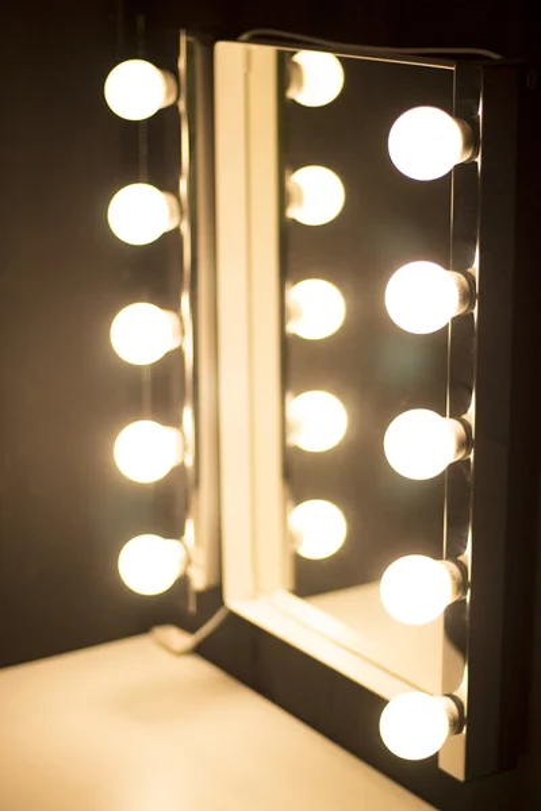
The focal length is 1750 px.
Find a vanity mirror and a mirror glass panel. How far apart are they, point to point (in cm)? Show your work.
Vanity mirror: pixel (378, 379), depth ≈ 131.2 cm
Mirror glass panel: pixel (359, 350), depth ≈ 133.3 cm
Offset in the image plane ≈ 2.6 cm
Depth offset = 133.3 − 131.2 = 2.1 cm
Straight-line distance = √(offset in the image plane² + depth offset²) = √(2.6² + 2.1²) = 3.3 cm
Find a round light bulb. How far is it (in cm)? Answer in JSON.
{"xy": [429, 142], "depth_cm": 114.0}
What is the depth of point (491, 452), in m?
1.168
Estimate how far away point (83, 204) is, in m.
1.536
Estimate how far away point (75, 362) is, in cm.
155.6
